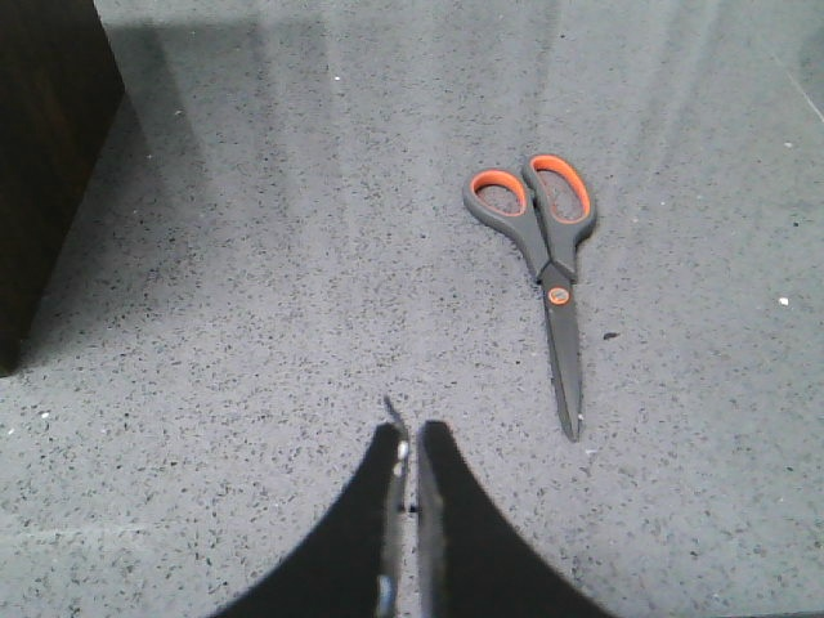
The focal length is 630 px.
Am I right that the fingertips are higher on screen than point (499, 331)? No.
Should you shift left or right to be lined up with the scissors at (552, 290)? The side of the gripper that the scissors at (552, 290) is on is the right.
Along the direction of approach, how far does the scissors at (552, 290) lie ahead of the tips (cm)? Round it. The gripper's remaining advance to be level with the scissors at (552, 290) is 22 cm.
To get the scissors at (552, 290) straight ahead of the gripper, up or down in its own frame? In the gripper's frame, the vertical direction toward the scissors at (552, 290) is down.
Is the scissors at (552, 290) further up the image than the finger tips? Yes.
